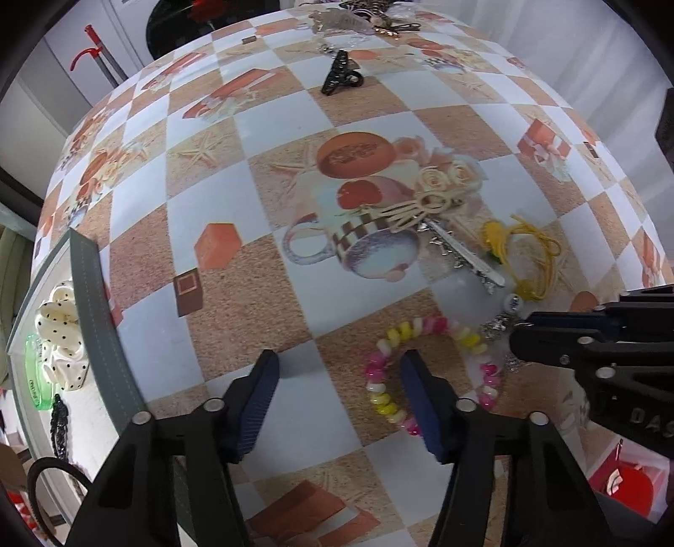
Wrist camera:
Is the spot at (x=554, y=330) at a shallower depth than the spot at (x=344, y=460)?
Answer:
yes
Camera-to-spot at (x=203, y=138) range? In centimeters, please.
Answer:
Depth: 16.4 centimetres.
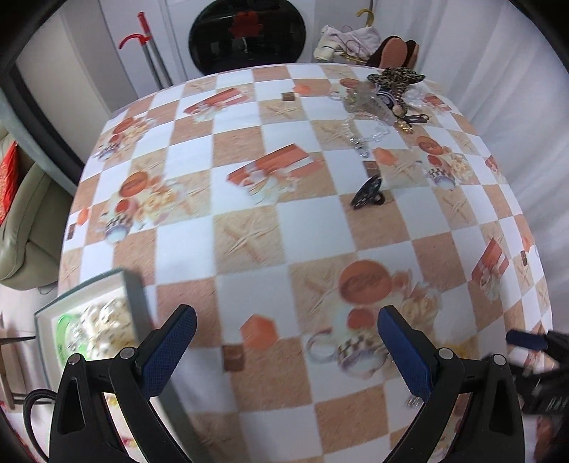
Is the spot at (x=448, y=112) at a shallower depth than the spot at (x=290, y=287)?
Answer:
no
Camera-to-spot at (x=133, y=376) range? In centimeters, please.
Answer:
Depth: 5.2 centimetres.
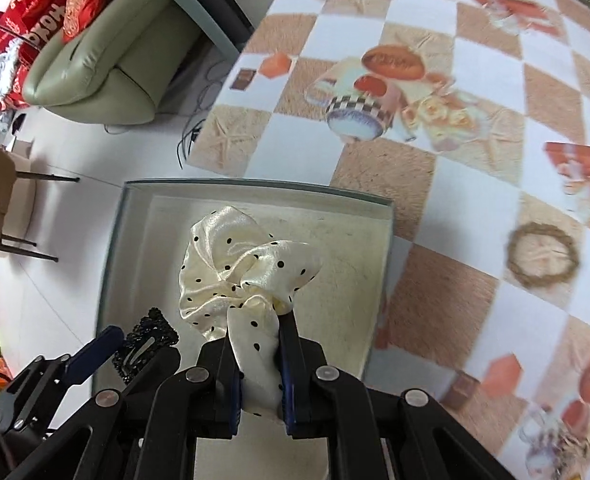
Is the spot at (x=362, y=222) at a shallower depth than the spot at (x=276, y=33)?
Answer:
yes
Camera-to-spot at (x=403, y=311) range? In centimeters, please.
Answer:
Depth: 17.2 centimetres.
